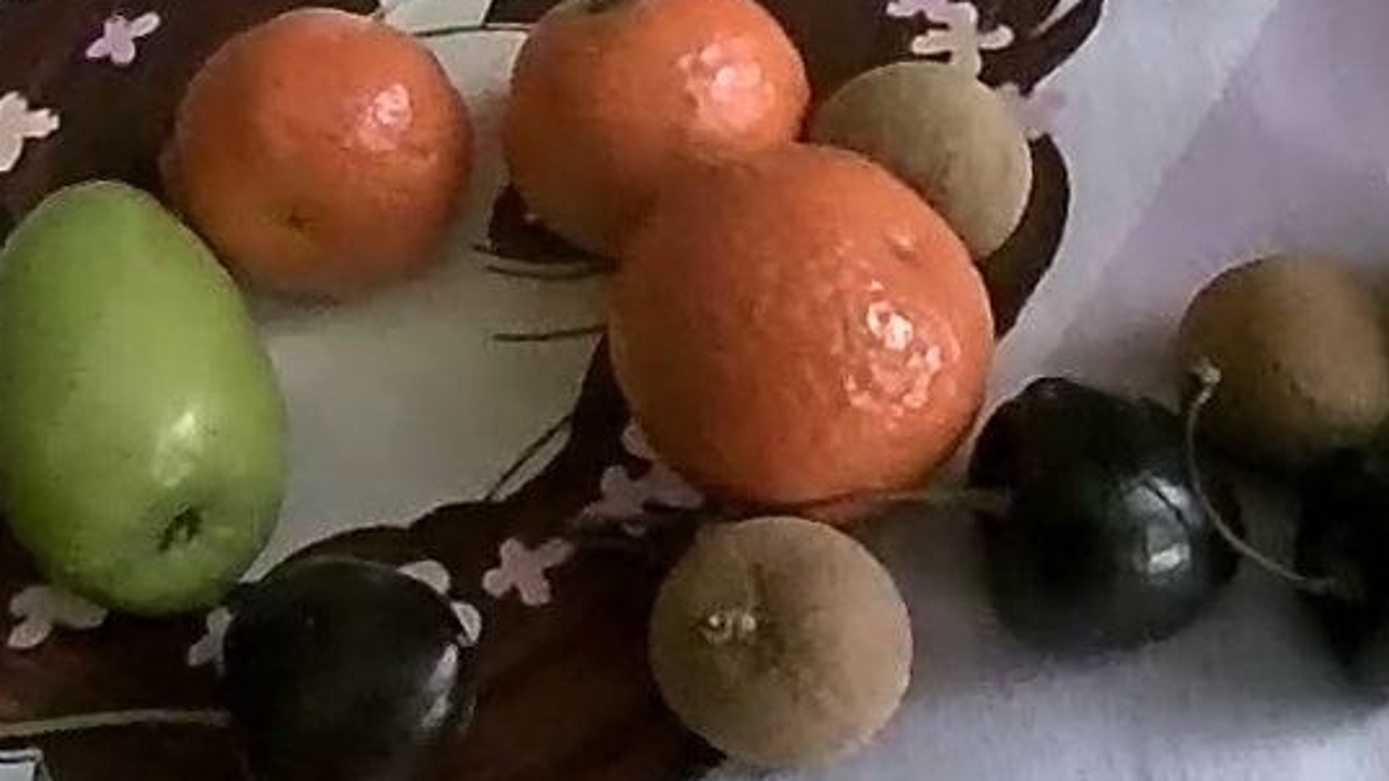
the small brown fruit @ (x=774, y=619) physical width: 0.026 m
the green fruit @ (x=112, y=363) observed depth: 0.170 m
